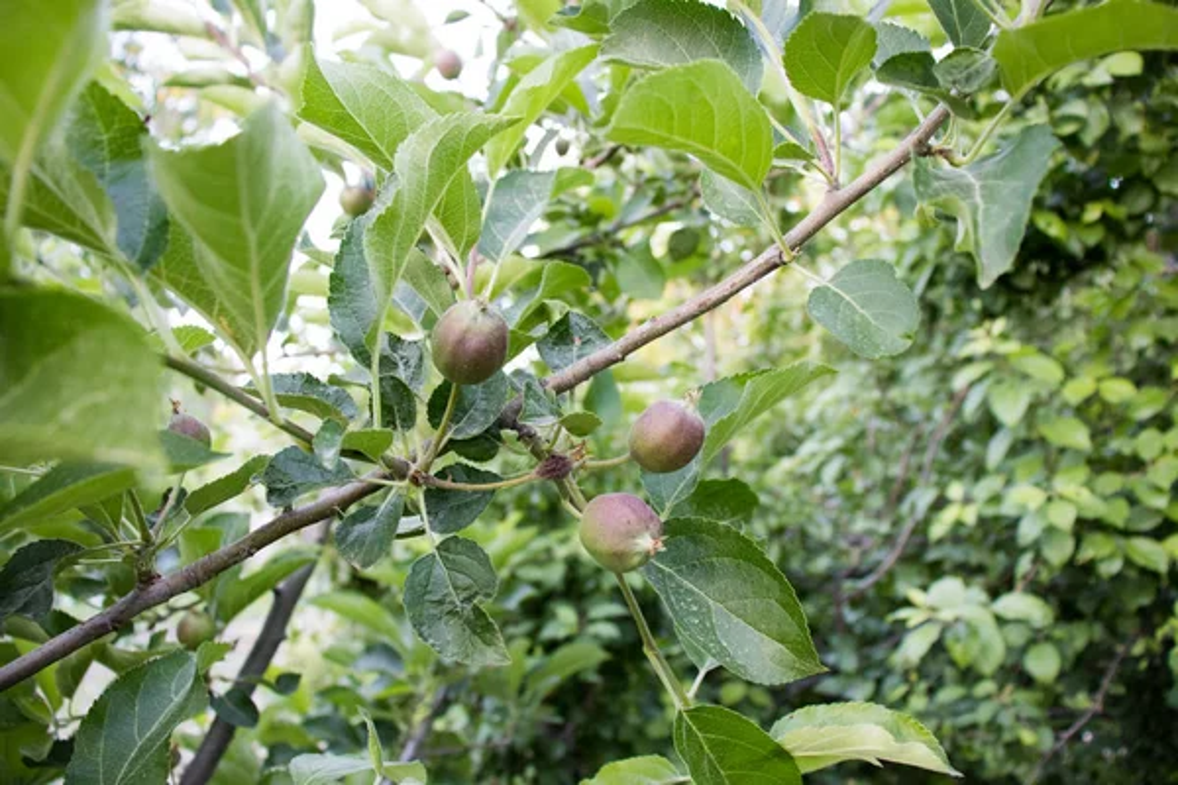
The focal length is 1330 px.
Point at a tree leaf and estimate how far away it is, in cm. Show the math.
Location: (242, 220)
Endpoints: (236, 344), (252, 114)
Size in the image = √((252 − 236)² + (344 − 114)²) = 231 px
Real size ≈ 6.1 cm
Depth = focal length × real size / size in the image = 1330 × 6.1 / 231 = 35.1 cm
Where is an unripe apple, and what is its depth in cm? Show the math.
Location: (470, 342)
Endpoints: (460, 383), (480, 301)
Size in the image = √((480 − 460)² + (383 − 301)²) = 84 px
Real size ≈ 2.7 cm
Depth = focal length × real size / size in the image = 1330 × 2.7 / 84 = 42.8 cm
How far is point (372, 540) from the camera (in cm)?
45.6
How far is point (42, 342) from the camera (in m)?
0.308
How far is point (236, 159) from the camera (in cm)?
33.9
